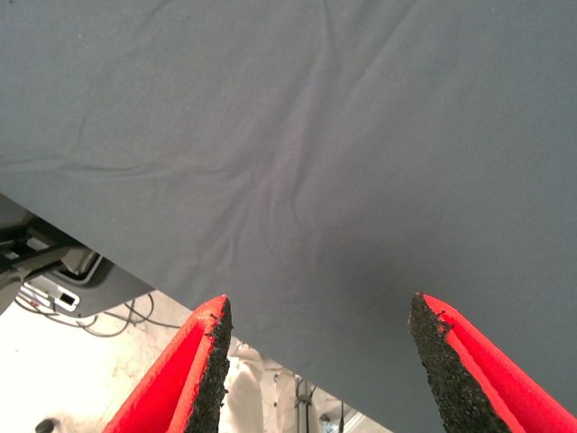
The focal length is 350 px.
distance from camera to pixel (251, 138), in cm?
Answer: 29.3 cm
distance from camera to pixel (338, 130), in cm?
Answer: 29.1 cm
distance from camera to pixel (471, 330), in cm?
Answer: 7.6 cm
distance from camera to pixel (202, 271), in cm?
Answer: 33.2 cm
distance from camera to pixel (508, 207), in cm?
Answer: 31.1 cm
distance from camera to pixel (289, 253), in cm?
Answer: 32.7 cm
